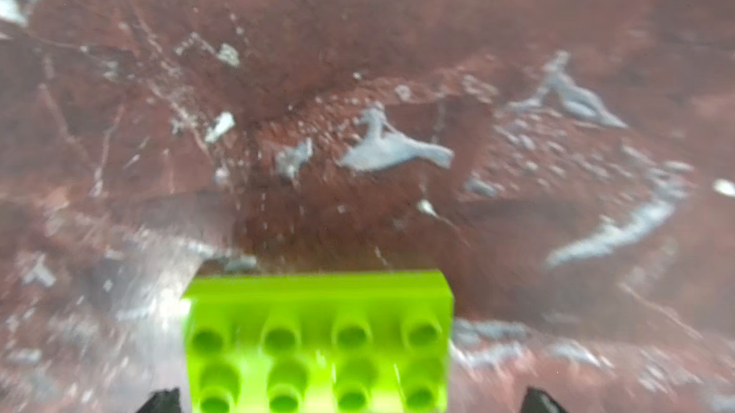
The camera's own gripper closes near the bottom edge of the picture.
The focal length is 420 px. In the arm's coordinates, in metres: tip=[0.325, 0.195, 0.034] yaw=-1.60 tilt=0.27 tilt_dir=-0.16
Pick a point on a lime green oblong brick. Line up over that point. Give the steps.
Lime green oblong brick: at (317, 346)
Where the gripper would land: (351, 407)
Gap right in the picture: about -0.008 m
Gap up in the picture: about 0.013 m
Picture right, in the arm's axes = (cos(yaw), sin(yaw)) = (cos(-1.60), sin(-1.60)) = (-0.029, -1.000)
Picture up, in the arm's axes = (-sin(yaw), cos(yaw)) = (1.000, -0.029)
Move = gap right * picture right + gap up * picture up = -0.008 * (-0.029, -1.000) + 0.013 * (1.000, -0.029) = (0.013, 0.008) m
Goal = tip + move = (0.325, 0.195) + (0.013, 0.008) = (0.338, 0.203) m
Length of the move = sqrt(0.013^2 + 0.008^2) = 0.015 m
Already lined up (within 0.02 m)? 0.015 < 0.02, so yes
